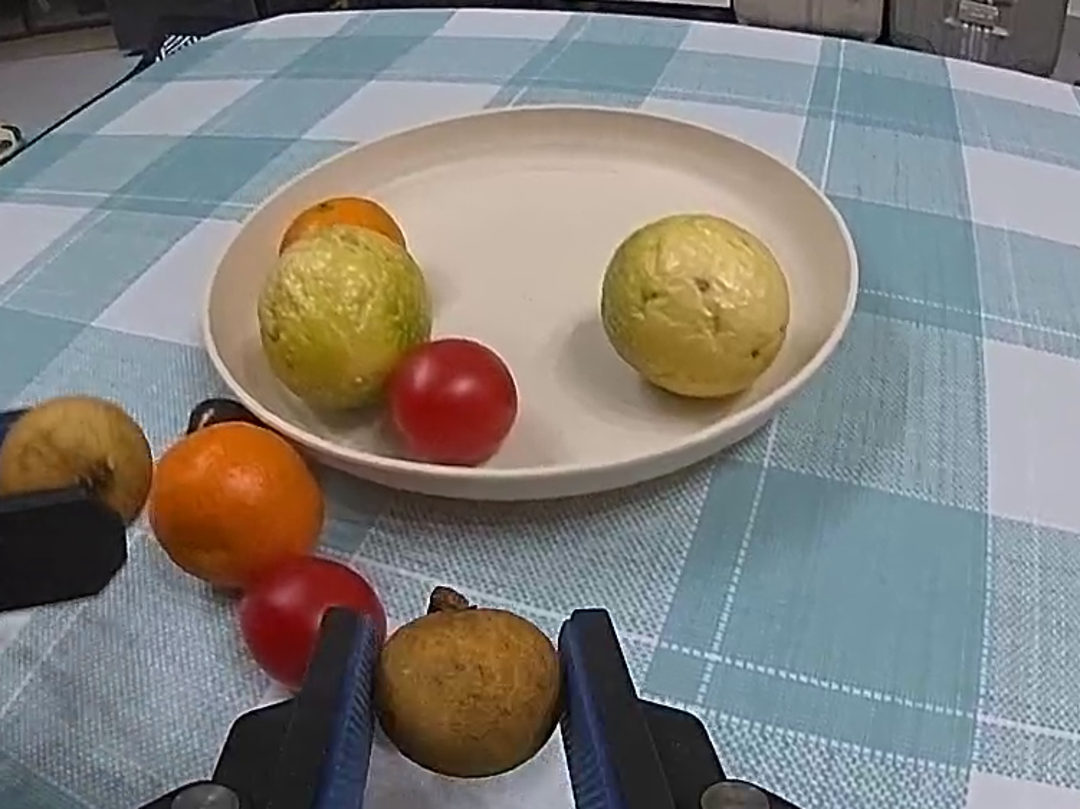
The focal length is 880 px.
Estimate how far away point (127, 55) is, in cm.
245.7
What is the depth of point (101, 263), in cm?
36.2
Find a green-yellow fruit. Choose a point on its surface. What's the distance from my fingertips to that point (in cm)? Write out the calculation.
Where the fingertips would meet: at (470, 667), depth ≈ 12.9 cm
Green-yellow fruit: at (696, 296), depth ≈ 21.6 cm
Ahead = object depth − fingertip depth = 21.6 − 12.9 = 8.7 cm
Right of the fingertips ≈ 5.8 cm
Down from the fingertips ≈ -6.9 cm
Straight-line distance = √(ahead² + right² + down²) = √(8.7² + 5.8² + (-6.9)²) = 12.5 cm
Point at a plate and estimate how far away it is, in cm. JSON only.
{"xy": [512, 206], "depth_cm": 33.5}
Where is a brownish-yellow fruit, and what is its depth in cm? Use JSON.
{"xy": [89, 446], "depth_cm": 15.2}
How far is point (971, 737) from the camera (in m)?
0.163
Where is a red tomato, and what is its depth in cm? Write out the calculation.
Pixel: (449, 387)
Edge pixels: (389, 401), (518, 401)
Span in the image = 518 − 389 = 129 px
True span ≈ 3.4 cm
Depth = focal length × true span ÷ span in the image = 880 × 3.4 ÷ 129 = 23.2 cm
